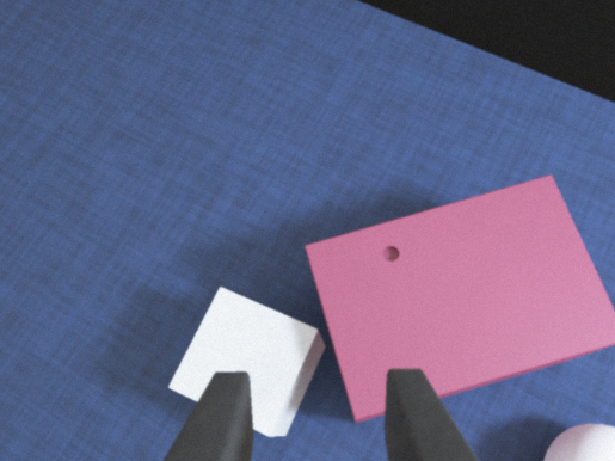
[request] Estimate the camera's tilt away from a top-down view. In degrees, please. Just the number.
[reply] 22
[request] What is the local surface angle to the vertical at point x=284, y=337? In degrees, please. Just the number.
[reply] 90
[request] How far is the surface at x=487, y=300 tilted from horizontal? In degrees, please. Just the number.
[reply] 0
